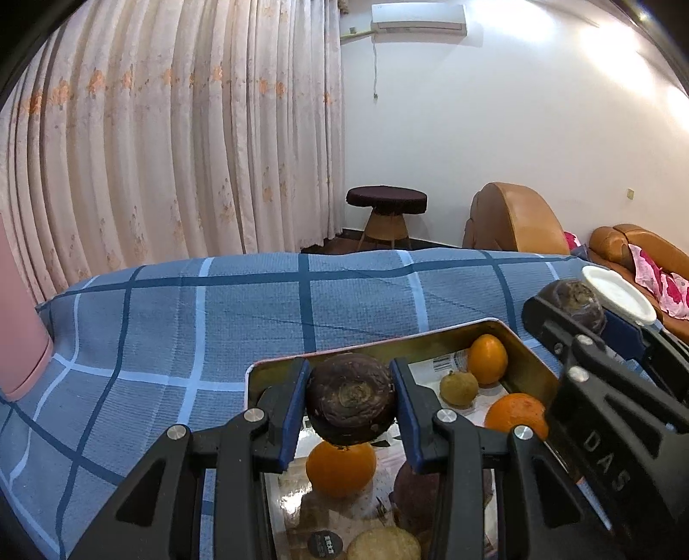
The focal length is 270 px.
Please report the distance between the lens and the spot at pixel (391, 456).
That's 14.7 cm.
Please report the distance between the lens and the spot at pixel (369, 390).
That's 9.7 cm.
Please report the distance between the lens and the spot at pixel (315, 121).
That's 167.8 cm.
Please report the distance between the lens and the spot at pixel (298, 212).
That's 188.0 cm.
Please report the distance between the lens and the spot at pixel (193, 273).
That's 23.9 cm.
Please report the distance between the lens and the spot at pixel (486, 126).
That's 164.5 cm.
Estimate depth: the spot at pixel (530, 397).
The camera is 13.7 cm from the spot at pixel (530, 397).
